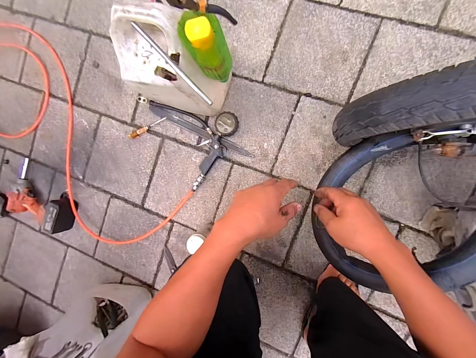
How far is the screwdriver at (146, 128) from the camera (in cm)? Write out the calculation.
Edges: (128, 135), (165, 119)
True span parallel to the image plane ≈ 13.6 cm
Span in pixels = √((165 - 128)² + (135 - 119)²) = 40 px
Focal length ≈ 220 px
Depth = focal length · true span / span in pixels = 220 · 13.6 / 40 = 74.8 cm
